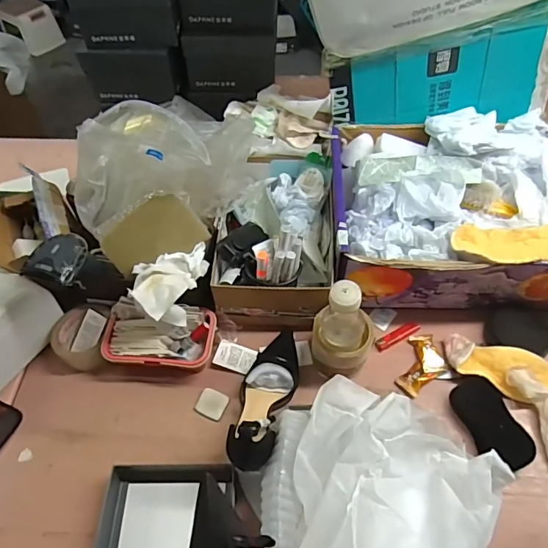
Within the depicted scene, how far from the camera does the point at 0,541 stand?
0.586m

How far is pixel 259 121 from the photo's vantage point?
85.0 centimetres

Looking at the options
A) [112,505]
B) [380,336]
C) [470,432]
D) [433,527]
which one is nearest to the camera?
[433,527]

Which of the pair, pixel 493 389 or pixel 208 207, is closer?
pixel 493 389

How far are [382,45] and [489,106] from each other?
0.228 m

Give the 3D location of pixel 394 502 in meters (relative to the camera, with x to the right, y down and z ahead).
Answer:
(0.119, 0.227, 0.454)

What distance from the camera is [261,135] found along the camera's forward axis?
846 millimetres

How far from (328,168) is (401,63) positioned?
0.657 ft

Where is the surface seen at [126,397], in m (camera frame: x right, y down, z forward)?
(-0.226, 0.189, 0.699)

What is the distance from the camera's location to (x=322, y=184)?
807 millimetres

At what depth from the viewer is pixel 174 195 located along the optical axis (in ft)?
2.276

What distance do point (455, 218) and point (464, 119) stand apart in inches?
8.11

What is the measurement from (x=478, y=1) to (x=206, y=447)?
742 millimetres

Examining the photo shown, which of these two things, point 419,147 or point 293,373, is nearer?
point 293,373

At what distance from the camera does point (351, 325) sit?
0.621 metres

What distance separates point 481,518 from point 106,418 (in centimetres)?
50.9

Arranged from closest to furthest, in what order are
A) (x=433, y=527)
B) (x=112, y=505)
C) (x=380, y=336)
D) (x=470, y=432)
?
(x=433, y=527) → (x=112, y=505) → (x=470, y=432) → (x=380, y=336)

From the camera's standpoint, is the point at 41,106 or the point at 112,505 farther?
the point at 41,106

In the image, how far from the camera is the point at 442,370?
27.36 inches

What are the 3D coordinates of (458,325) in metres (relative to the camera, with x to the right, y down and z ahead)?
(0.309, 0.087, 0.763)

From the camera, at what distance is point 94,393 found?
2.304 feet

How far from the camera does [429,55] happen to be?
2.366 ft

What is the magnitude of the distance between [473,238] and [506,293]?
0.119 meters
